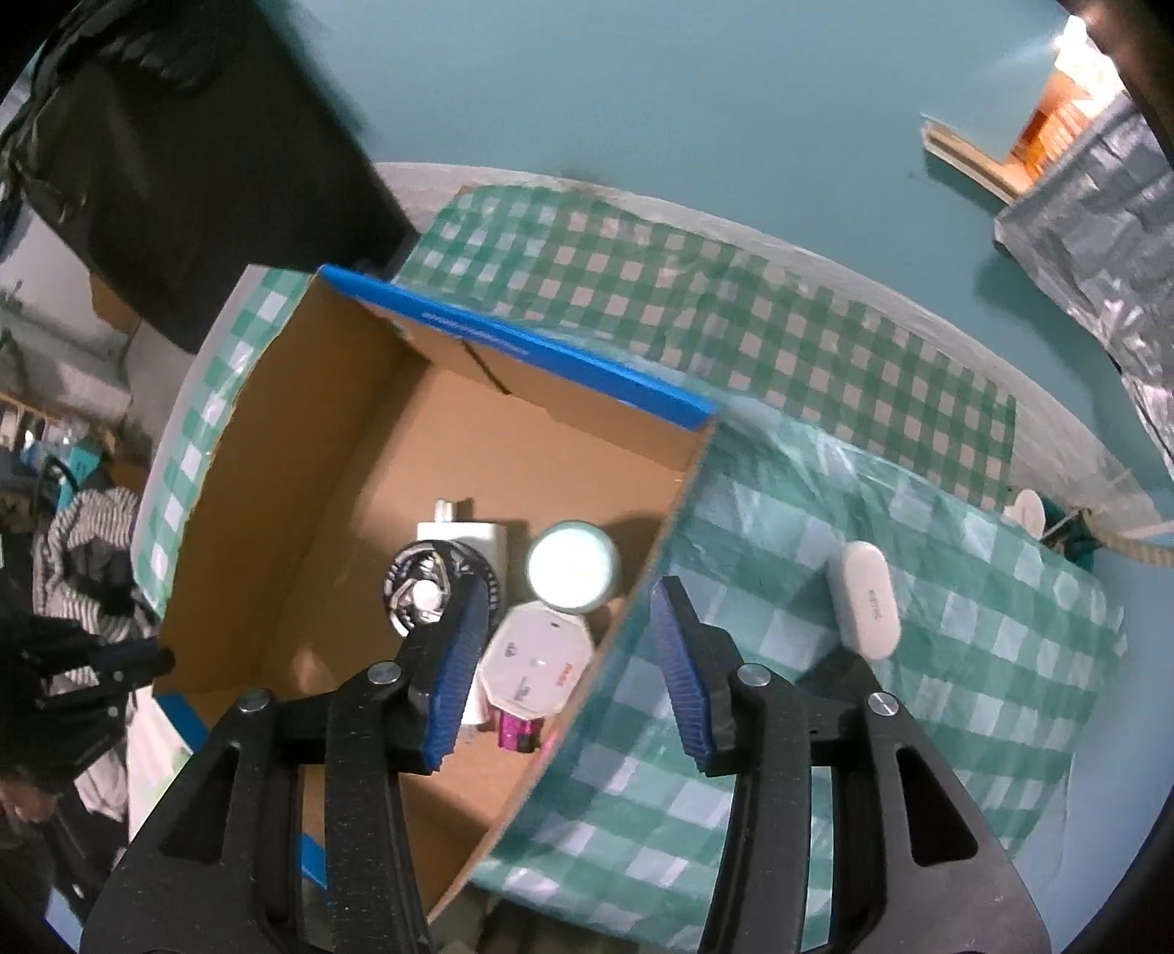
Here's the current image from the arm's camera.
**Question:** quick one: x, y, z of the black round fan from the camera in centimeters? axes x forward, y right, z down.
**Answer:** (21.8, -6.8, 5.9)

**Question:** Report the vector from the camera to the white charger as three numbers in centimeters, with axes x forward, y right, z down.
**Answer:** (25.0, -5.5, 3.3)

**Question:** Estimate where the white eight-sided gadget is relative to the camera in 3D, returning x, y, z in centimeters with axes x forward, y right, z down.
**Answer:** (22.8, -1.5, 10.0)

